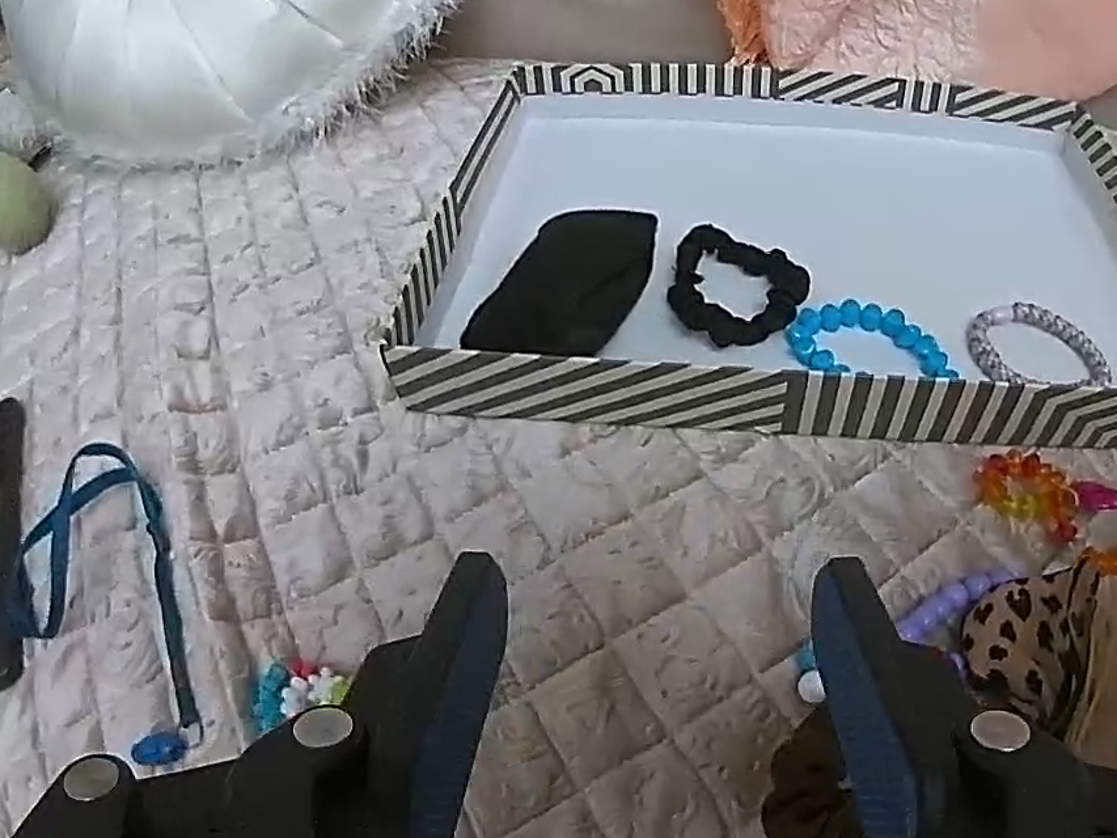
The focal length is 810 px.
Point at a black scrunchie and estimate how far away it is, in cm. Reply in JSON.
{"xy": [785, 278], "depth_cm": 33.8}
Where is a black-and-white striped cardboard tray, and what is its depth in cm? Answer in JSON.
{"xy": [436, 377], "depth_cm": 28.8}
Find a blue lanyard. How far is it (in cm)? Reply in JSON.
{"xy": [159, 750], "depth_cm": 20.0}
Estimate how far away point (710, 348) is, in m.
0.321
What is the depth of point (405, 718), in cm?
7.9
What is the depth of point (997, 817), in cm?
6.5
